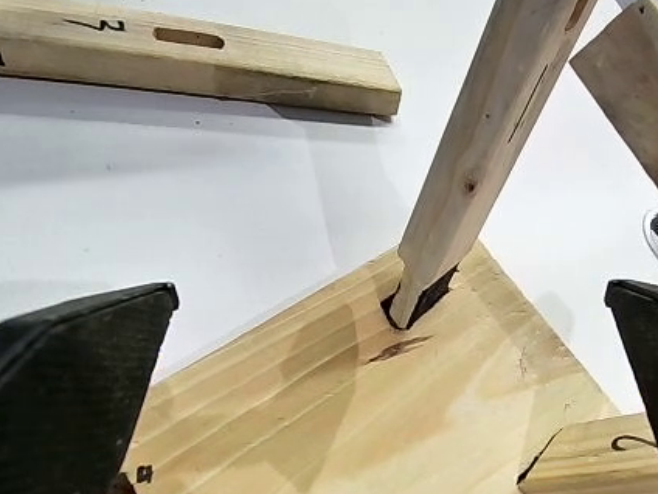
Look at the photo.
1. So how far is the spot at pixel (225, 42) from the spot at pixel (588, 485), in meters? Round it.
0.26
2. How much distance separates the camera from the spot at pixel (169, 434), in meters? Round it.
0.18
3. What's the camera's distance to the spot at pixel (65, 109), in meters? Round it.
0.24
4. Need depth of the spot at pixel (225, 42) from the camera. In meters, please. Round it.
0.26
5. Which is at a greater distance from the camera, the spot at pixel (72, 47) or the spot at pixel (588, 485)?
spot at pixel (72, 47)
